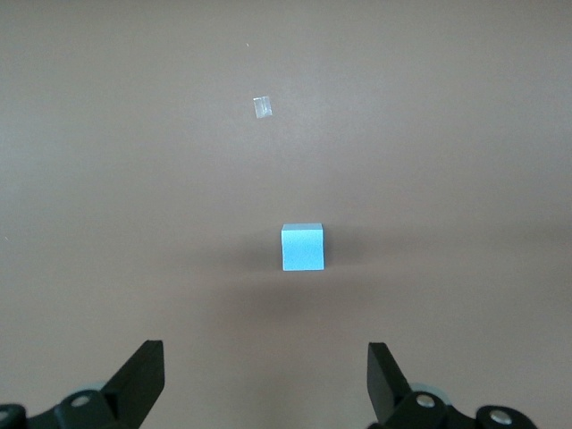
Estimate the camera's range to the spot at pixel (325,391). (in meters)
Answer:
That's 0.61 m.
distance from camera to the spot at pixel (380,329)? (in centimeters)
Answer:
58 cm.
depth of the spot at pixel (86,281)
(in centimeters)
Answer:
The depth is 59 cm.
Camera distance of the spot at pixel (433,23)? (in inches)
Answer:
I'd estimate 20 in.
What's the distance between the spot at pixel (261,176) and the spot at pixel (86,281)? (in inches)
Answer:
About 14 in, straight-line.
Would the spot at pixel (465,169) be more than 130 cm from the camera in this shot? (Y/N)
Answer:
N
